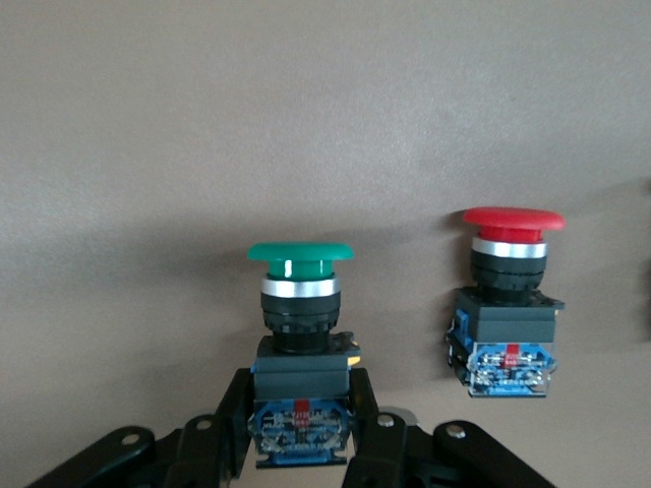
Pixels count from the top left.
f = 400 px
Point to the green-capped button. Don't guess: give "unknown" if it isn't shown. column 299, row 305
How far is the spot at column 84, row 179 to the spot at column 308, row 106, in centimeters? 10.3
Give the pixel coordinates of the red-capped button. Don't guess: give "unknown" if it isn't shown. column 510, row 299
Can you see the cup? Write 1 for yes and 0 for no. 0
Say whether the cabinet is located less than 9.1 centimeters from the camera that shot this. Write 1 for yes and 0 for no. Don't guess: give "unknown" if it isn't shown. unknown
